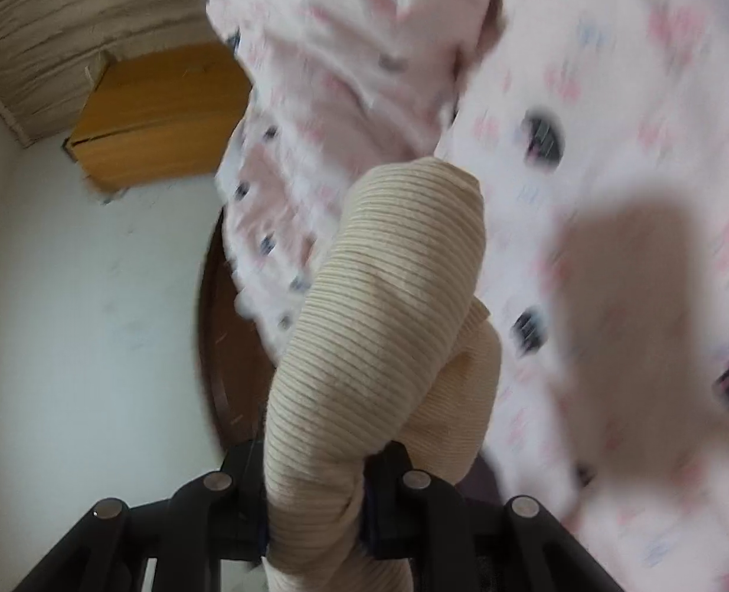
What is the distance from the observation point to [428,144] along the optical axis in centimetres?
33.0

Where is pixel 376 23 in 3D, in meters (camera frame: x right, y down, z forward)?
(0.014, -0.169, 0.179)

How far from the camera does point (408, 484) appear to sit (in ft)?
0.249

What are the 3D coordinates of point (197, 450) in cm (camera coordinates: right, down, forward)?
(-66.4, 62.8, 126.3)

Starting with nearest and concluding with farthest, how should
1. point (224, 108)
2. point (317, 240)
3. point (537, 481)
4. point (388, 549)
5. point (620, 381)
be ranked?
point (388, 549) → point (620, 381) → point (537, 481) → point (317, 240) → point (224, 108)

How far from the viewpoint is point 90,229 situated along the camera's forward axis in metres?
1.477

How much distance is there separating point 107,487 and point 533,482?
5.607 feet

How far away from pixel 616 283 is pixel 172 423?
5.079 feet

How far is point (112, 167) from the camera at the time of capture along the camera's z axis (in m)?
1.383

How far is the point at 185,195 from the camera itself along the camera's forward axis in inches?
62.59

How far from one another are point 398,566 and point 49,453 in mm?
1940

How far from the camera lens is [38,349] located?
1.251m

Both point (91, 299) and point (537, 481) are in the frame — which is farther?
point (91, 299)

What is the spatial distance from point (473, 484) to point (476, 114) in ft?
0.963

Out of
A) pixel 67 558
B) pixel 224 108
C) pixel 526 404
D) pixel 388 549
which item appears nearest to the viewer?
pixel 67 558

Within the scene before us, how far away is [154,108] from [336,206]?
4.703 feet

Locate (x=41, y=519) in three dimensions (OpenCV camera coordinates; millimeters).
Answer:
(-1580, 1123, 997)

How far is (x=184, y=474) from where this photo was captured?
1226 millimetres

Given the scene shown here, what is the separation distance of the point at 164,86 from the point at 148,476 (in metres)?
1.766

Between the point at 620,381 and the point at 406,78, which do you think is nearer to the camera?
the point at 620,381

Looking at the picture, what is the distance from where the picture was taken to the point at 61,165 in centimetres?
156.8

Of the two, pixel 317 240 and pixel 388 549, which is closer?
pixel 388 549

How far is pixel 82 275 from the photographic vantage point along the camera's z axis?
140.5cm
